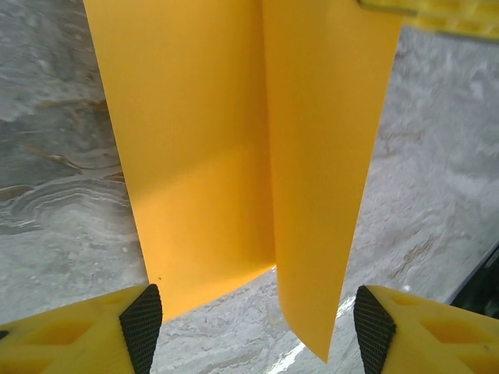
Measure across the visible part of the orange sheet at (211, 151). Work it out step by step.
Actual span ~ 12.2 cm
Endpoints: (114, 130), (362, 185)
Span in the image = sqrt((362 - 114)**2 + (185 - 130)**2) = 254 px
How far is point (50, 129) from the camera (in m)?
0.142
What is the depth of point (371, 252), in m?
0.268
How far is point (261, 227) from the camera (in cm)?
19.9
